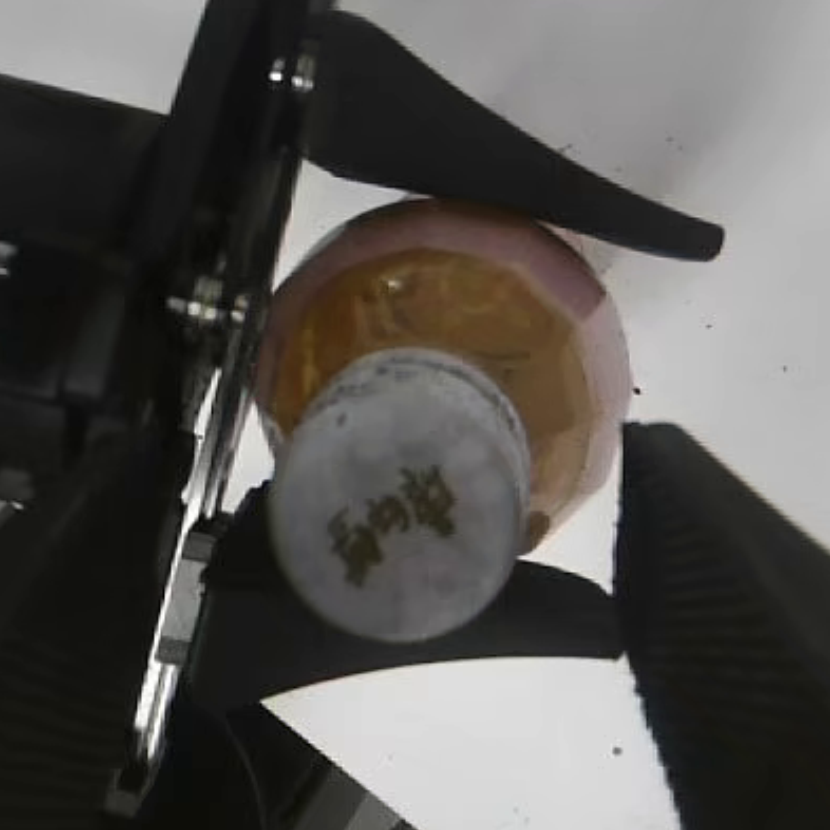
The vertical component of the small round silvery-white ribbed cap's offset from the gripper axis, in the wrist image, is 0.7 centimeters up.
